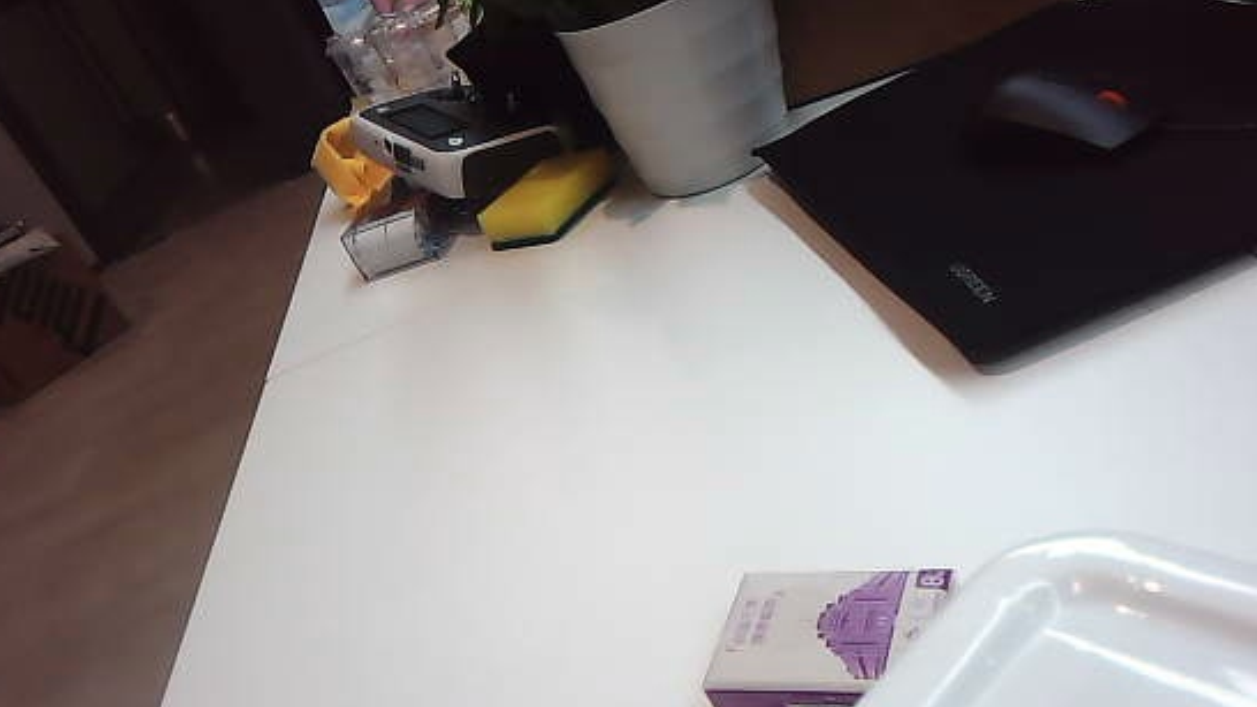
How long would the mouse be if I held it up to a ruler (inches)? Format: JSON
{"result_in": 3.4}
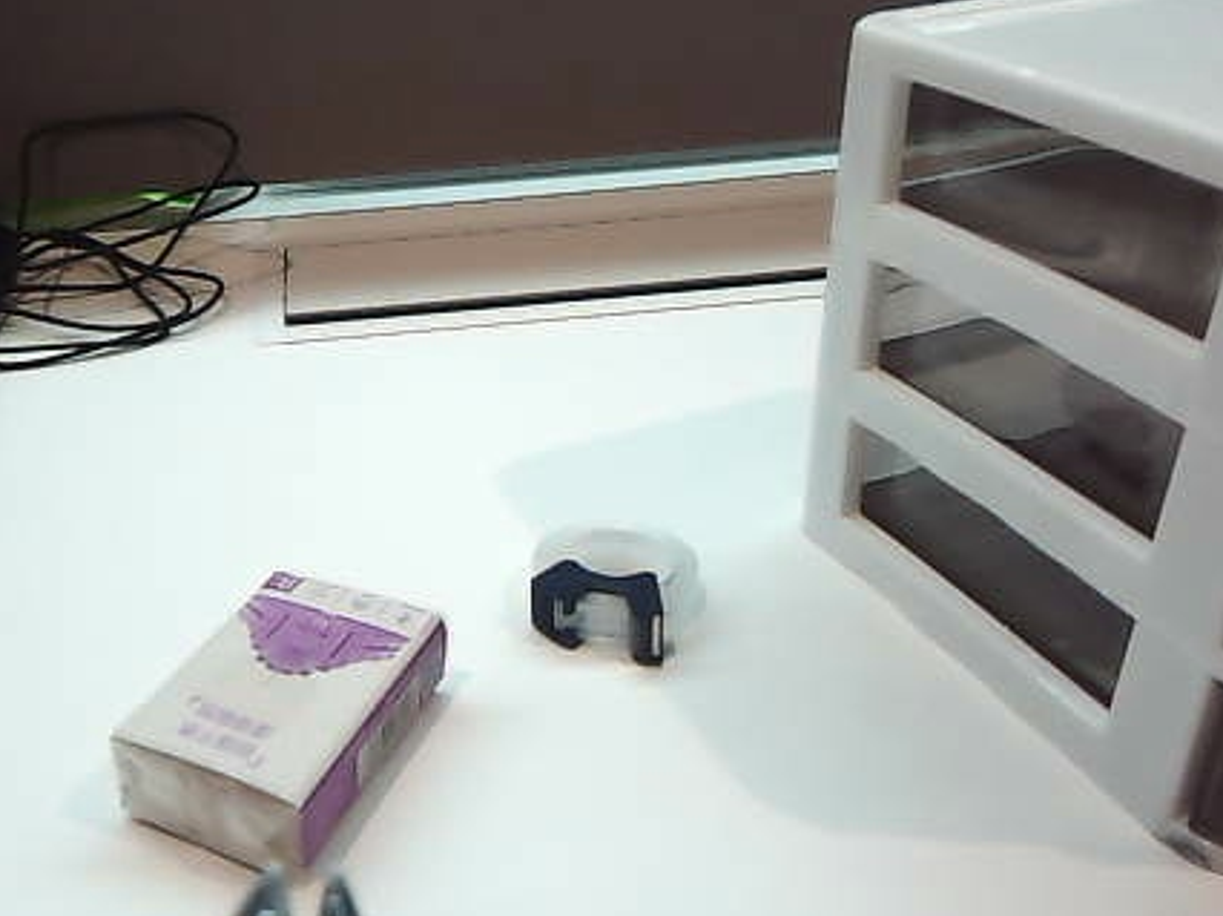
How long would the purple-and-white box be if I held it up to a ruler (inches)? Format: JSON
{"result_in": 3.0}
